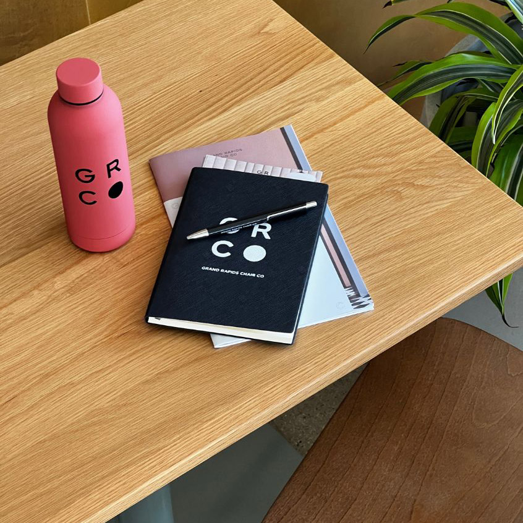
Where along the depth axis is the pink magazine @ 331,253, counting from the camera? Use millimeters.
1154 mm.
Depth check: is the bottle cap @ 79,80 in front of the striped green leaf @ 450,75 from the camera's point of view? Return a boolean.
True
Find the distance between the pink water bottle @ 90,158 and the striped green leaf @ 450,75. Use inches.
29.3 in.
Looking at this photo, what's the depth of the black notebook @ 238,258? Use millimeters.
1128 mm.
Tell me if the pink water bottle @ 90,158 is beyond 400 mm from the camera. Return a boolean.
True
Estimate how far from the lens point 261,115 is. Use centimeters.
127.3 cm.
